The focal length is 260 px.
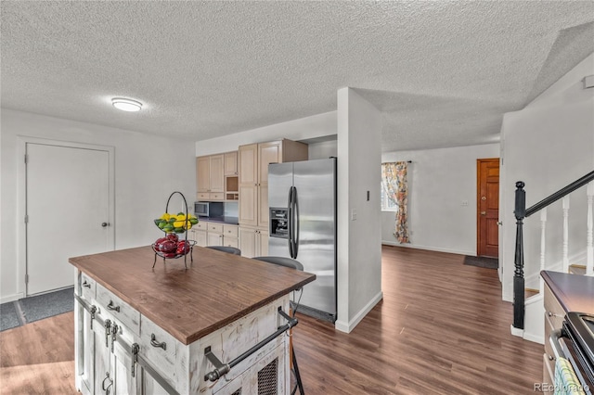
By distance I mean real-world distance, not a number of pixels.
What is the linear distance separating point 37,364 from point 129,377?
5.55ft

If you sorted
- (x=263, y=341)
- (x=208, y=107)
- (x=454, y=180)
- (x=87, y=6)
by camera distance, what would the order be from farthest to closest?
(x=454, y=180) → (x=208, y=107) → (x=87, y=6) → (x=263, y=341)

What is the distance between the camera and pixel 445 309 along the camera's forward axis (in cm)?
312

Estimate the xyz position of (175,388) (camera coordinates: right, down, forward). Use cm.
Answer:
(-47, 74, 100)

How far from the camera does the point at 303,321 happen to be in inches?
114

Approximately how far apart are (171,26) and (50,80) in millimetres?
1728

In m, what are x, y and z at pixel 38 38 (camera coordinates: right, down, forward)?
(-1.74, -1.07, 1.75)

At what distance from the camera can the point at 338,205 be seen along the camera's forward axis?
8.93 feet

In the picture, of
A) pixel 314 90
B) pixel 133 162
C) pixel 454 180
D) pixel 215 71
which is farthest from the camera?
pixel 454 180

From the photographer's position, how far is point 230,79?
2426mm

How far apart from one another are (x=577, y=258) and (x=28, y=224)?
21.9 feet

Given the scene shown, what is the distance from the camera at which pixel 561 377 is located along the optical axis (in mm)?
894

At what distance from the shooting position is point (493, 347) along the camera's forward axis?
7.70ft

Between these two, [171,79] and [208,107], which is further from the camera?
[208,107]

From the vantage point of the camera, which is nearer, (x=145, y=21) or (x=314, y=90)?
(x=145, y=21)

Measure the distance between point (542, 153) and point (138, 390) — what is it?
4.39m

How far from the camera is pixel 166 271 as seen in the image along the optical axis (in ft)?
5.32

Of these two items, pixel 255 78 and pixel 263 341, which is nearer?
pixel 263 341

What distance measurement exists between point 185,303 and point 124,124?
400 centimetres

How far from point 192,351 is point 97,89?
291 centimetres

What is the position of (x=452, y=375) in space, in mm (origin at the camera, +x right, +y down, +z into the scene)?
(1191, 1368, 1985)

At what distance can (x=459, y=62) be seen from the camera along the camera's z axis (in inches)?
81.6

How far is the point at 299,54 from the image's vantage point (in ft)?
6.43
